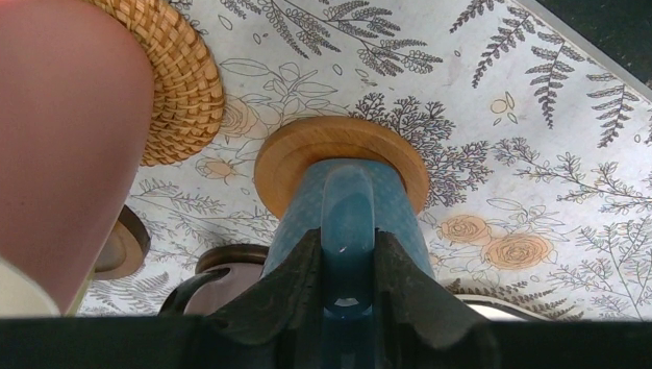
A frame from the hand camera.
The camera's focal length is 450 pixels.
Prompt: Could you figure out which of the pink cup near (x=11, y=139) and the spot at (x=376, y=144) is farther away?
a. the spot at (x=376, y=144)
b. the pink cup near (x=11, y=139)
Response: a.

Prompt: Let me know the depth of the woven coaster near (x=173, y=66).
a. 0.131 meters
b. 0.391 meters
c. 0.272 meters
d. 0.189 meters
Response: d.

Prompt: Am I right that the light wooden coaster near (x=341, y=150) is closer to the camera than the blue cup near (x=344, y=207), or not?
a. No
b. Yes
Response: a.

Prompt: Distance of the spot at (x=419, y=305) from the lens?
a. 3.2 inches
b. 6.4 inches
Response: a.

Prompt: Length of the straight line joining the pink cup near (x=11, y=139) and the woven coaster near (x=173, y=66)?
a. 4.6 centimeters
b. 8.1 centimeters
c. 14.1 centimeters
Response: b.

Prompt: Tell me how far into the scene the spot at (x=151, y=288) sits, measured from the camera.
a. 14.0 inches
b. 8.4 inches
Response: a.

